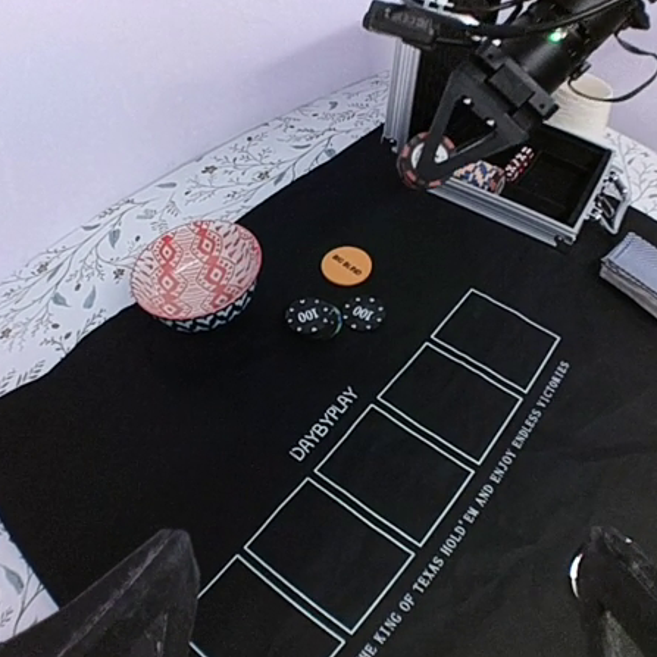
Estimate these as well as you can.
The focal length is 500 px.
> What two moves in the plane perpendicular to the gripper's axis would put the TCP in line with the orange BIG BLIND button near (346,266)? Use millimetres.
40 millimetres left, 82 millimetres down.
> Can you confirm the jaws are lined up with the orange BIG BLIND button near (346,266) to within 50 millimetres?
No.
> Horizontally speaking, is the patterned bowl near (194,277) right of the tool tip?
No.
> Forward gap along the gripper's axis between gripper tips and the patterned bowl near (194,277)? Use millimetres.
~357 millimetres.
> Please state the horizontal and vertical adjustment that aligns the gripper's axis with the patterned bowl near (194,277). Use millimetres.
182 millimetres left, 80 millimetres down.
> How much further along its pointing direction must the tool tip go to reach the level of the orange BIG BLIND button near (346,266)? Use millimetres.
~386 millimetres.
